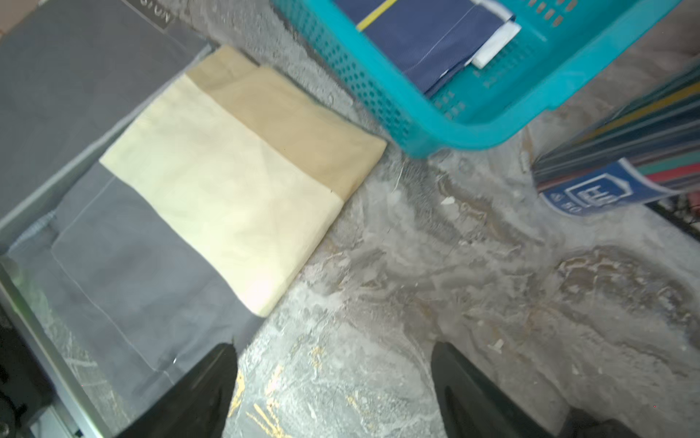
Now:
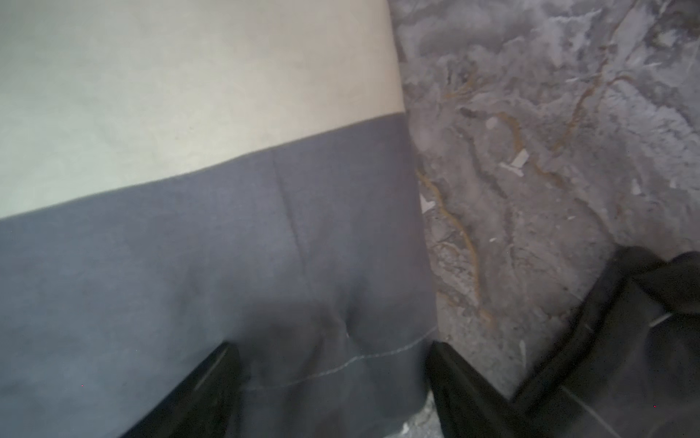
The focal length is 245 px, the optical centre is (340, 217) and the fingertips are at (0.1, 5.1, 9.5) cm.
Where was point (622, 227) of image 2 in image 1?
[571, 394]
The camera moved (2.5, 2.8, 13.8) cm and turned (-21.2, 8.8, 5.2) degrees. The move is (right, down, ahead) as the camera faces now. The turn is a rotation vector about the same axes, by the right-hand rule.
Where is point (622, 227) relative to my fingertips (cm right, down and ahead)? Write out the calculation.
In image 1: (571, 394)
Lens distortion: small
With the camera's turn undone = (571, 394) rotated by (21.2, -8.8, -5.2) degrees = (491, 256)
Shift in x = 491 - 622 = -131 px
Pixels from centre = 491 - 340 = 151 px
Depth = (focal length * move right - pixels from centre * move ahead) / shift = (245 * 2.5 - 151 * 13.8) / (-131) = (612.5 - 2083.8) / (-131) = -1471.3 / (-131) = 11.2 cm
Right of the camera = (x - centre x) * depth / focal length = (622 - 340) * 11.2 / 245 = 12.9 cm
Down from the camera = (y - centre y) * depth / focal length = (227 - 217) * 11.2 / 245 = 0.5 cm
From the fingertips = (right, down, depth) - fingertips = (12.9, 0.5, 11.2) - (0.1, 5.1, 9.5) = (12.8, -4.6, 1.7) cm
Between the fingers? no
